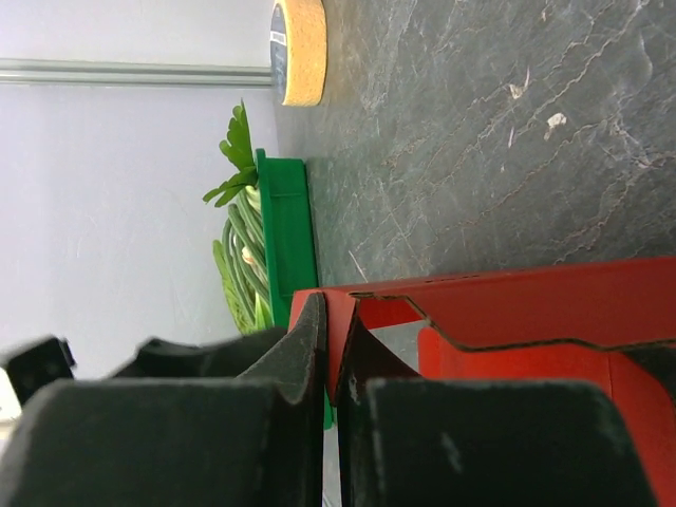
(1) What lateral correction lines the TCP up with the green tray at pixel (x=282, y=180)?
Solution: 0.060 m left.
(2) Estimate how much forward motion is left before the fingertips draw level with the round dark-blue label at pixel (x=278, y=29).
Solution: 0.357 m.
(3) Measure the sideways offset of the round dark-blue label at pixel (x=278, y=29) from the jaws.
Solution: 0.051 m left.
(4) Is the gripper more to the left than the tape roll at pixel (x=299, y=20) is? (yes/no)
Solution: No.
(5) how far ahead of the gripper tips is the tape roll at pixel (x=299, y=20) along its axis
Solution: 0.329 m.
(6) How far must you still advance to be level with the green tray at pixel (x=282, y=180)?
Solution: 0.318 m.
